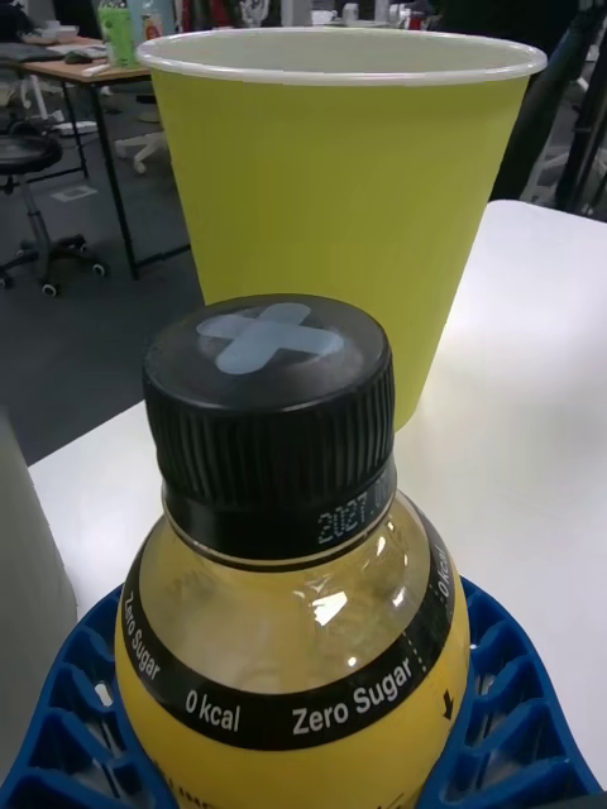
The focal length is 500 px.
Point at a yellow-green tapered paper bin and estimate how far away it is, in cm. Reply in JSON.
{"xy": [334, 191], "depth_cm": 21.9}
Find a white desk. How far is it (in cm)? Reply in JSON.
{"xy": [533, 381], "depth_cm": 41.6}
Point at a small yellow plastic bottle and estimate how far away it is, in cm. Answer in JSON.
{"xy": [291, 657], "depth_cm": 8.1}
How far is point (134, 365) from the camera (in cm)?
158.5
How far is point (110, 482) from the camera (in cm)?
33.0
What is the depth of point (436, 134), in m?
0.207
